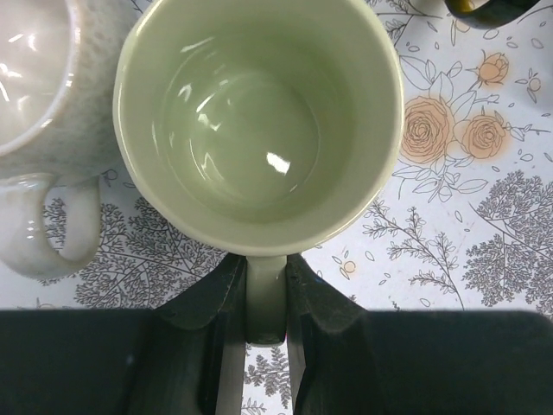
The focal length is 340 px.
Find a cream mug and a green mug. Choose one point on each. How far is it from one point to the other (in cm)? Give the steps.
Cream mug: at (60, 45), depth ≈ 17.1 cm
Green mug: at (257, 108), depth ≈ 16.6 cm
Offset in the image plane ≈ 10.7 cm
Depth offset = 17.1 − 16.6 = 0.5 cm
Straight-line distance = √(offset in the image plane² + depth offset²) = √(10.7² + 0.5²) = 10.7 cm
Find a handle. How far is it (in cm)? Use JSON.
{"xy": [28, 252], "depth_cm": 11.0}
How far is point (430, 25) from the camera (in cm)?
19.1
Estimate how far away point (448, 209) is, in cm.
21.1
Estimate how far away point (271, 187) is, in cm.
16.8
